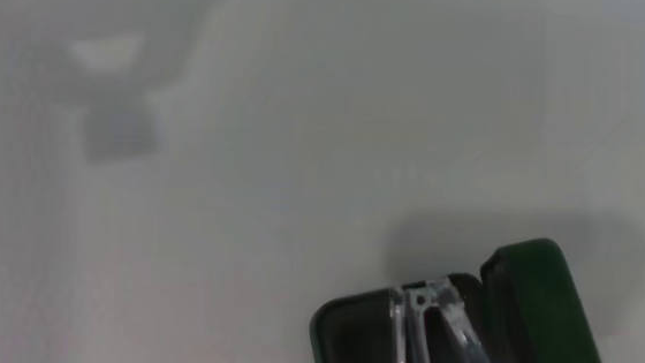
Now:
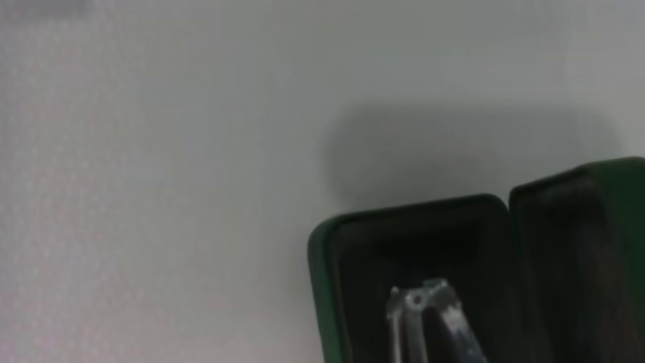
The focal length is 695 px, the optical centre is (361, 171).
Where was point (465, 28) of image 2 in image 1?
[438, 133]
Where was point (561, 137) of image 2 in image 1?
[530, 219]
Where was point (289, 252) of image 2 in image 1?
[296, 333]
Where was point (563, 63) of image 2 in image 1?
[527, 156]
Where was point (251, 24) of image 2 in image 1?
[258, 145]
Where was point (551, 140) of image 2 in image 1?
[521, 222]
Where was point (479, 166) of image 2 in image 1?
[458, 249]
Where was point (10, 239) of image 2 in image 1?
[69, 333]
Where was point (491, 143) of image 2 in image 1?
[467, 228]
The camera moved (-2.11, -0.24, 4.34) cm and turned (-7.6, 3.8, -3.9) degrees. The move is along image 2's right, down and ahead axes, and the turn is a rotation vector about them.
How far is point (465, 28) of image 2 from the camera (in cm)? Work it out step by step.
Same point in image 1: (438, 133)
Lens distortion: small
Corrected for the turn = (438, 133) rotated by (7.6, -3.8, 3.9) degrees = (398, 44)
Disparity in x = 398 - 465 = -67 px
Pixels from centre = 398 - 361 = 37 px
Depth = (focal length * move right - pixels from centre * move ahead) / disparity = (695 * (-2.11) - 37 * 4.34) / (-67) = (-1466.45 - 160.58) / (-67) = -1627.03 / (-67) = 24.3 cm
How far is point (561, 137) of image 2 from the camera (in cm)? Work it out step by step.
Same point in image 1: (530, 219)
Lens distortion: small
Corrected for the turn = (530, 219) rotated by (7.6, -3.8, 3.9) degrees = (481, 136)
Disparity in x = 481 - 561 = -80 px
Pixels from centre = 481 - 361 = 120 px
Depth = (focal length * move right - pixels from centre * move ahead) / disparity = (695 * (-2.11) - 120 * 4.34) / (-80) = (-1466.45 - 520.8) / (-80) = -1987.25 / (-80) = 24.8 cm
